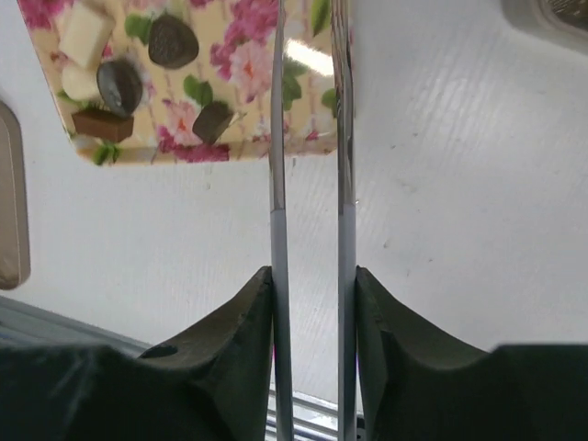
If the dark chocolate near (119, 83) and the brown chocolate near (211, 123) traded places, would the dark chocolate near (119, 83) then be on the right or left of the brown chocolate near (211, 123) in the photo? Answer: right
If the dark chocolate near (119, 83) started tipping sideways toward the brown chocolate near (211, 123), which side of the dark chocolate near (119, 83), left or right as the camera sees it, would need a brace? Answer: right
